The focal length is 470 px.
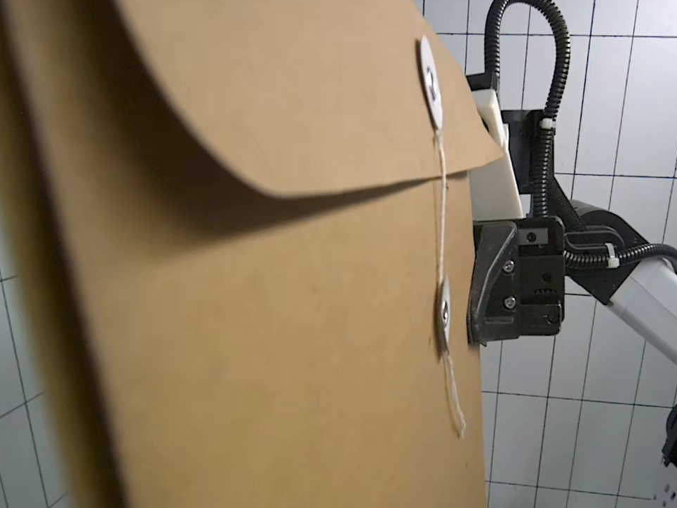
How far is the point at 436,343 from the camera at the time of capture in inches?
5.66

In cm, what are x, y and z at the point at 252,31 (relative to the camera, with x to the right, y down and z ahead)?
(-0.9, -2.2, 5.5)

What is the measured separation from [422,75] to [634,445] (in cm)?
79.6

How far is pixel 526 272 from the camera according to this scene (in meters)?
0.28

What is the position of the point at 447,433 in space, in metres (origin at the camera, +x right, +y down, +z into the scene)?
(0.038, 0.059, 0.157)

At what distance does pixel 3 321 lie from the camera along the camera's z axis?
0.66 m

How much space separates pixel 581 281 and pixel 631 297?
1.90 inches

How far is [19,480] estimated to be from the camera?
0.68 meters

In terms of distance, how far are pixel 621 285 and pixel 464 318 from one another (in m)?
0.21

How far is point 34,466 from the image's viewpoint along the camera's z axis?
703 mm

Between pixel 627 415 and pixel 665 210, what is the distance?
30.7 cm

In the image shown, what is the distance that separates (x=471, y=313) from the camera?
8.92 inches

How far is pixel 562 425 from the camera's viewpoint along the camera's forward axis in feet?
2.33

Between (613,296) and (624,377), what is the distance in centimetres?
40.9

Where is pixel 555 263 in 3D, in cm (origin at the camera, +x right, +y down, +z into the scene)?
(13.5, 0.5, 27.4)

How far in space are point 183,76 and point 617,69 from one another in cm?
69.9

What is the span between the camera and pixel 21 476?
2.252ft

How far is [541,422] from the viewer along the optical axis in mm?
720
